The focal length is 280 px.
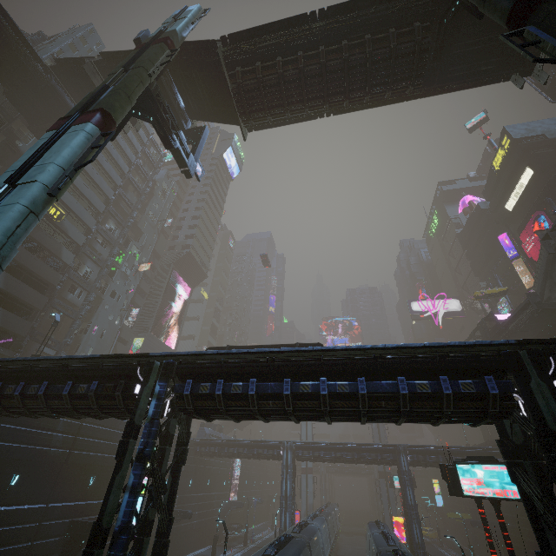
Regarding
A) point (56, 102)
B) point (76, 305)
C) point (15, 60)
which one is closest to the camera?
point (15, 60)

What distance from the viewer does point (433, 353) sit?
10.1m

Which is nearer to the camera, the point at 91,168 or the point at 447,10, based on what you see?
the point at 447,10

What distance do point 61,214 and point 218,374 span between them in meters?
32.6

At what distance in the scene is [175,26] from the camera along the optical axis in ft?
56.6

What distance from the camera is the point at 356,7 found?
51.6 ft

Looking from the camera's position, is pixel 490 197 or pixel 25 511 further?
pixel 490 197

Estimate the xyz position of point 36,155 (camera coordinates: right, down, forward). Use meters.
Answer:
(-7.70, -3.90, 8.88)

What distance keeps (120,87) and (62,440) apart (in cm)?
2373

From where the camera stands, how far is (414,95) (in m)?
19.2

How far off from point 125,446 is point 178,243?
53.2 metres

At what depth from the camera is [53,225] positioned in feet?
103

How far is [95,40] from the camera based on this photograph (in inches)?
1631

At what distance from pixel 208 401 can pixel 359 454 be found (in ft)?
99.5

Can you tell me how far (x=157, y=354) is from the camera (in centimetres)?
1143

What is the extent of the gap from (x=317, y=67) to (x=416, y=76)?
598 cm

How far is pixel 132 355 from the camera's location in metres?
11.7

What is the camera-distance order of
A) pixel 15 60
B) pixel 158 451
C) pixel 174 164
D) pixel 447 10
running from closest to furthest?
pixel 158 451
pixel 447 10
pixel 15 60
pixel 174 164

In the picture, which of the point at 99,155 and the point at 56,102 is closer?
the point at 56,102

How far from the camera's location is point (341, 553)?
4466 centimetres

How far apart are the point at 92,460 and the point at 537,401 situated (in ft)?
96.1

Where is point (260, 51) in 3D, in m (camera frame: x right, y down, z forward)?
(-1.09, -13.81, 16.97)

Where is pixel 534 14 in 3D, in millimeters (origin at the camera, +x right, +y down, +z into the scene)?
(6576, -6754, 7121)
